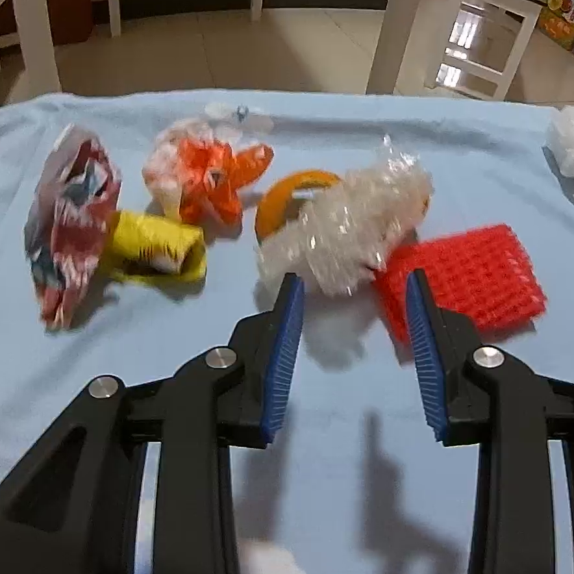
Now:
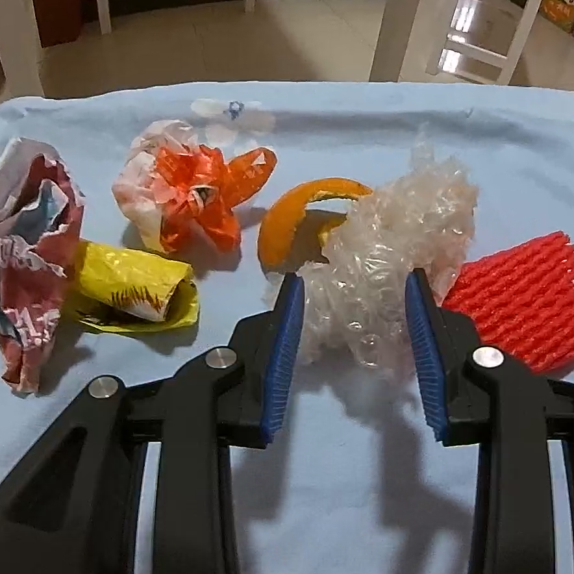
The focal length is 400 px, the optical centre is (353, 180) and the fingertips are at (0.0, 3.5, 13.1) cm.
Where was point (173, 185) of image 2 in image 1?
[191, 169]
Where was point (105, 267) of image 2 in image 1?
[134, 229]
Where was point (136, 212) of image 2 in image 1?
[160, 189]
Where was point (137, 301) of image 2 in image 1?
[159, 255]
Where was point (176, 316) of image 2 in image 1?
[189, 270]
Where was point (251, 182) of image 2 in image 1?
[253, 170]
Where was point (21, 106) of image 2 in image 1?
[56, 100]
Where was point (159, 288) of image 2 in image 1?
[178, 243]
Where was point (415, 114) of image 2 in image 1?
[392, 123]
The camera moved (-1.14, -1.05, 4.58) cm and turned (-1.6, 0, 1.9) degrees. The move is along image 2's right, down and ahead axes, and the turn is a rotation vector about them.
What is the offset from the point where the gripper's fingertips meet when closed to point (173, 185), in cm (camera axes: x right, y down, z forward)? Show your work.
In image 1: (191, 169)
Lens distortion: noticeable, but triangulation still works here
Corrected for the turn = (191, 169) rotated by (1.6, 0, -1.9) degrees = (190, 163)
Parallax in y = 163 - 185 = -22 px
Pixels from centre = 163 - 180 = -17 px
Depth = (focal length · move down - pixels from centre · move ahead) / parallax = (400 · (-1.05) - (-17) · 4.58) / (-22) = (-420 - (-77.86)) / (-22) = -342.14 / (-22) = 15.6 cm
Right of the camera ≈ -7.6 cm
Down from the camera ≈ 0.2 cm
From the fingertips = (right, down, depth) - fingertips = (-7.6, 0.2, 15.6) - (0.0, 3.5, 13.1) = (-7.6, -3.3, 2.5) cm
Between the fingers? no
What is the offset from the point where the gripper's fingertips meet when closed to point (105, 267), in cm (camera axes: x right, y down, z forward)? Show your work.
In image 1: (134, 229)
Lens distortion: too large to triangulate
Estimated depth ≈ 12.8 cm
Right of the camera ≈ -9.4 cm
Down from the camera ≈ 3.3 cm
From the fingertips = (right, down, depth) - fingertips = (-9.4, 3.3, 12.8) - (0.0, 3.5, 13.1) = (-9.4, -0.2, -0.3) cm
Between the fingers? no
